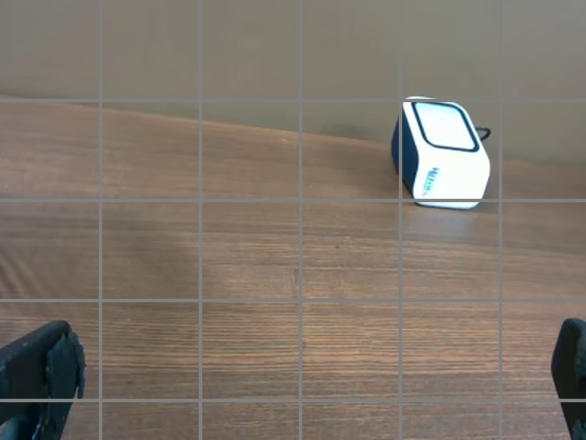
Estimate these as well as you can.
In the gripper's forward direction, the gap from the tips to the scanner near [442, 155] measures 0.403 meters.
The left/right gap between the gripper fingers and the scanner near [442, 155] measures 0.134 meters to the right.
